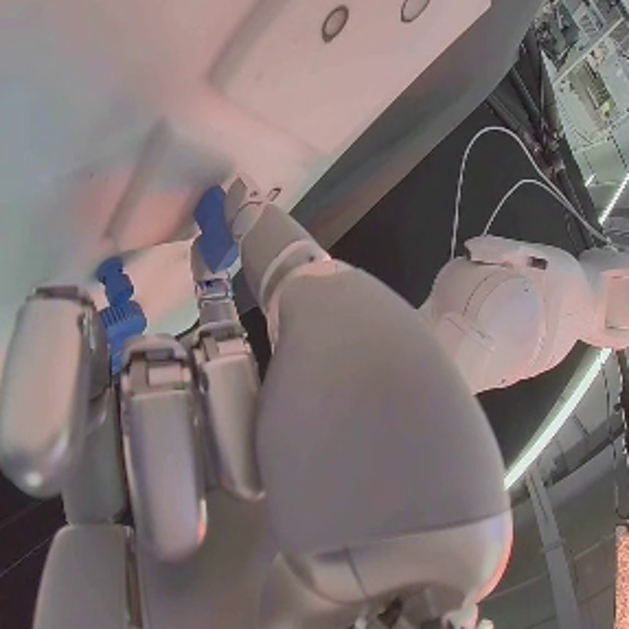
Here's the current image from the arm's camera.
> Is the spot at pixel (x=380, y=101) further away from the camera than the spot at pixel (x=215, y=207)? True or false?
True
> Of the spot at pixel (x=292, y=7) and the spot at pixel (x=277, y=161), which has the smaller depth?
spot at pixel (x=292, y=7)
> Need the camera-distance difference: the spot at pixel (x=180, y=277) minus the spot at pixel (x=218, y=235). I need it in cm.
7.8
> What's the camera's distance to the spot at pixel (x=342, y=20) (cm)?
8.6
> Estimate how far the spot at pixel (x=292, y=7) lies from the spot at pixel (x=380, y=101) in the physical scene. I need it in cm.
12.5
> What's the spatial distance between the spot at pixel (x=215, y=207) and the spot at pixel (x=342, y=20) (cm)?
7.8
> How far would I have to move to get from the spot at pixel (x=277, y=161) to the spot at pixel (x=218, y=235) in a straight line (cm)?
5.5
